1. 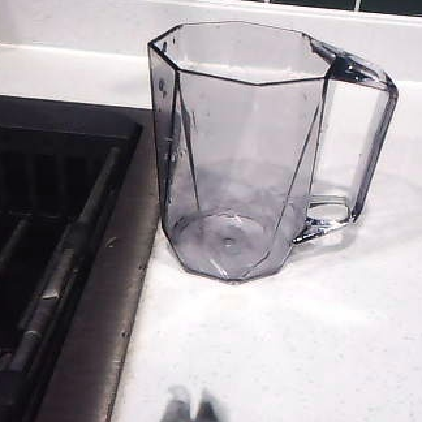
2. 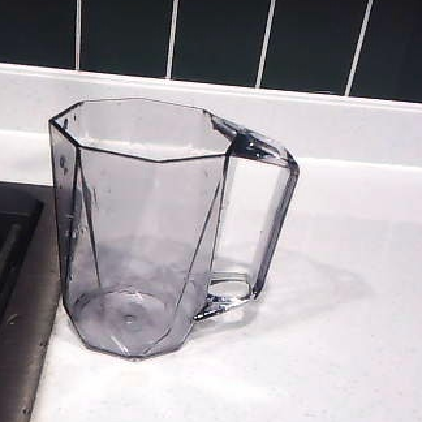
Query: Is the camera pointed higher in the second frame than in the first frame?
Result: Yes.
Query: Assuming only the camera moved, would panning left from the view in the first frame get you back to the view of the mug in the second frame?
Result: No.
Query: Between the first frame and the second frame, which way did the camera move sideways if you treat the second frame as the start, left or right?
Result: Left.
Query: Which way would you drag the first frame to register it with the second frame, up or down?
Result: Down.
